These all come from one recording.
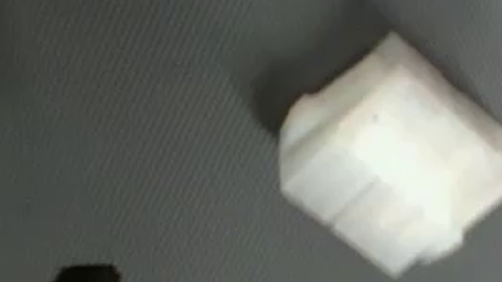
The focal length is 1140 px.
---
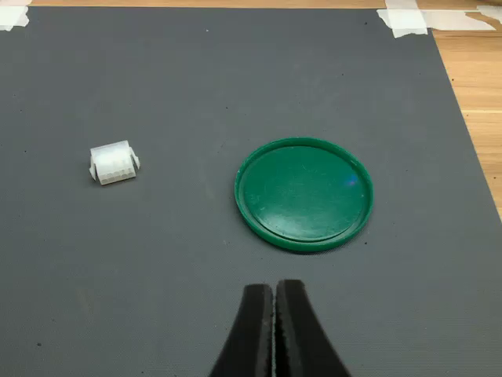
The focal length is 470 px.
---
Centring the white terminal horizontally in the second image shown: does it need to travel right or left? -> Right.
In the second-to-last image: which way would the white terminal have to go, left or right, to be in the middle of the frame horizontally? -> Left.
